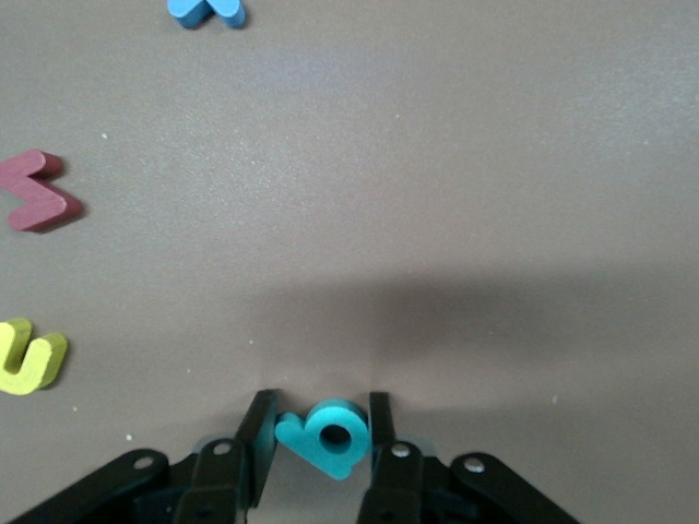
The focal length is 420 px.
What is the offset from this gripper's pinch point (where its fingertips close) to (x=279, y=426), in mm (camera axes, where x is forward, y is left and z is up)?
(-10, 16, 0)

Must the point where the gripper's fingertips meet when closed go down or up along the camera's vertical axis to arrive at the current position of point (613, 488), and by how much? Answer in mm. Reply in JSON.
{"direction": "down", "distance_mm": 24}

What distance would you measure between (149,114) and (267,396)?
0.11 m

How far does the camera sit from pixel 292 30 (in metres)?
0.15

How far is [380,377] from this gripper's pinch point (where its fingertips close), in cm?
2.9

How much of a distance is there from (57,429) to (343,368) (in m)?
0.11

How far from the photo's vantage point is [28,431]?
161mm

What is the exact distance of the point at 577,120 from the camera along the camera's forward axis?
0.15 meters

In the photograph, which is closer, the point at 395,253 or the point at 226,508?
the point at 226,508

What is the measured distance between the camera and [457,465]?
10.9 cm

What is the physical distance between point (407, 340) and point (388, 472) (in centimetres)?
5.5

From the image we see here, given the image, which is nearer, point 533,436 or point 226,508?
point 226,508

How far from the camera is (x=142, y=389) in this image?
0.522ft

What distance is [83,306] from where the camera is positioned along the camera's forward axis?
15.7 cm

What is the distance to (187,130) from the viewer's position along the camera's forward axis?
0.15 meters

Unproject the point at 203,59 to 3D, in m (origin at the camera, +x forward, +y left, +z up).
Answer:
(0.149, 0.053, 0.073)

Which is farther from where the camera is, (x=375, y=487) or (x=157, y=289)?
(x=157, y=289)

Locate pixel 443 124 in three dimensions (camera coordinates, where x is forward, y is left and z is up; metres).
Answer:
(0.148, -0.032, 0.049)

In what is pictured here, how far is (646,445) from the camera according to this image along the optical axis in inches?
6.07

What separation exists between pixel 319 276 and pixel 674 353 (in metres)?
0.13

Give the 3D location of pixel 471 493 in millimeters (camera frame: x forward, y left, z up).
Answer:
(101, -28, -55)

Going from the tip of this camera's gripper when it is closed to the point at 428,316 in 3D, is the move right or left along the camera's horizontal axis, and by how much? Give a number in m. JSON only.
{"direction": "right", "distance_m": 0.038}

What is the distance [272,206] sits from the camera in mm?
152

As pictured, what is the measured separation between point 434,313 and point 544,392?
0.05 m

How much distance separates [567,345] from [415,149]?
90mm
